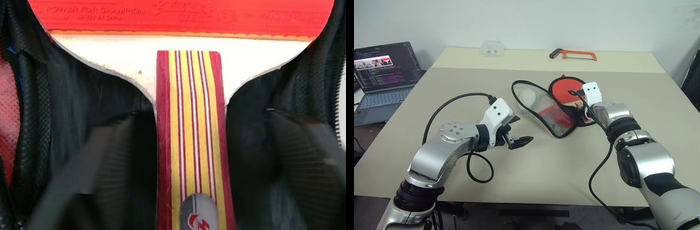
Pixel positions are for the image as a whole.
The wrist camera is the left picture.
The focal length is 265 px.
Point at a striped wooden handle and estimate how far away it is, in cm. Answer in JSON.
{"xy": [189, 137], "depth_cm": 9.2}
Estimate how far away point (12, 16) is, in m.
0.113
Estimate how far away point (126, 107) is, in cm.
11.2
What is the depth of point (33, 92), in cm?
10.7
